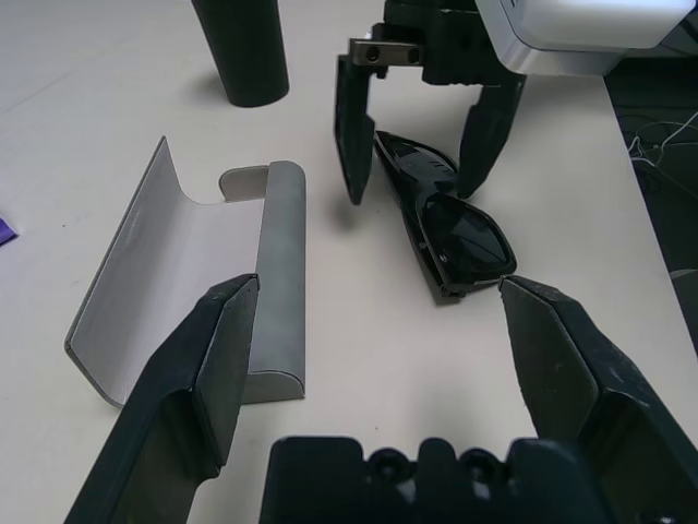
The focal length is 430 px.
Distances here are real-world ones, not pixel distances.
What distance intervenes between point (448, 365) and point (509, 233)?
0.09m

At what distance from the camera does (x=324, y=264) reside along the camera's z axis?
0.24 m

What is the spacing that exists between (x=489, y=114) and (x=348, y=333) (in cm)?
13.3

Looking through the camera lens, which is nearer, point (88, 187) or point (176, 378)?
point (176, 378)

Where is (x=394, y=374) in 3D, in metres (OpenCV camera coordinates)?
(0.019, 0.049, 0.187)

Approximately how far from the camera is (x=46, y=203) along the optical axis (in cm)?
31.7

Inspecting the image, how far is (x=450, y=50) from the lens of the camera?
7.26 inches

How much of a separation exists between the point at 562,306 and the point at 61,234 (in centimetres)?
31.3

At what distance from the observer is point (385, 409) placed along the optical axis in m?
0.18

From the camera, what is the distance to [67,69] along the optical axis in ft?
1.73

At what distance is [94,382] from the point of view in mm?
173

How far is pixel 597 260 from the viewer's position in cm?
21.7

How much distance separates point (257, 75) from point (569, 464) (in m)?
0.38

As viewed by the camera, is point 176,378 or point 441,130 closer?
point 176,378

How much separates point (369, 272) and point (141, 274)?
119 millimetres

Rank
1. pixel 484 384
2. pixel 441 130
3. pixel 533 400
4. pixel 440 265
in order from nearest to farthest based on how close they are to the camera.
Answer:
pixel 533 400 < pixel 484 384 < pixel 440 265 < pixel 441 130

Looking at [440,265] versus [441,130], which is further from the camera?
[441,130]

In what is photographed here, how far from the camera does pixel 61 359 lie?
0.704 ft

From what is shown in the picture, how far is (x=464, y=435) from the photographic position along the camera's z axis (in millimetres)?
165

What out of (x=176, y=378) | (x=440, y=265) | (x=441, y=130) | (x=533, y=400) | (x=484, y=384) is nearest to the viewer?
(x=176, y=378)

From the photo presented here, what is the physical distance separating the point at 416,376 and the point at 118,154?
31.7cm

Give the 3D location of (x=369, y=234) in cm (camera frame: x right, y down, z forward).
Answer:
(1.1, -1.7, 25.2)

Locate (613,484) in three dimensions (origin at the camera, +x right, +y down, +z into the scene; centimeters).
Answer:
(4.5, 3.8, 7.3)
